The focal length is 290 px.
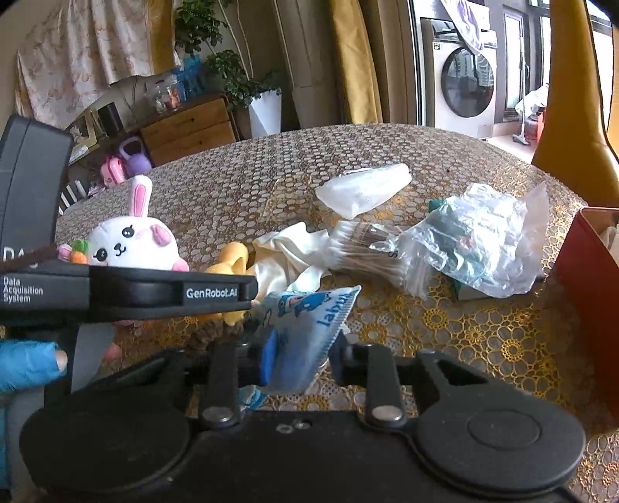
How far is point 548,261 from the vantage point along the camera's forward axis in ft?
0.683

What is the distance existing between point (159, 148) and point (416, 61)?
1451mm

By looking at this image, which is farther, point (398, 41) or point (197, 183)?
point (398, 41)

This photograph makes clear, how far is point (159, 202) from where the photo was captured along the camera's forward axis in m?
0.433

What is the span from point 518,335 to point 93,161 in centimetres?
207.8

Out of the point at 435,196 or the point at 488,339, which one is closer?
the point at 488,339

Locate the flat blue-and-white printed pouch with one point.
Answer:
[310,324]

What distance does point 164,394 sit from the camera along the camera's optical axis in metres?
0.060

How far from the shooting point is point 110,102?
1.318m

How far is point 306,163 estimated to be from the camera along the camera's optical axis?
428mm

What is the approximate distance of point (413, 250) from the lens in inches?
8.61

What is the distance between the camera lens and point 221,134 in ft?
4.820

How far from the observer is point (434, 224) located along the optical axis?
23.4 cm

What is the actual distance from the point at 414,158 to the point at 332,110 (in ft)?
4.270

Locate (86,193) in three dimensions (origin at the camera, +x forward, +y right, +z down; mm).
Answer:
(1499, -1484, -479)

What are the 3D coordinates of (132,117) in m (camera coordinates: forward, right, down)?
(1.456, -1.127, -0.960)

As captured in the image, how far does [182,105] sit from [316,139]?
1.329 meters
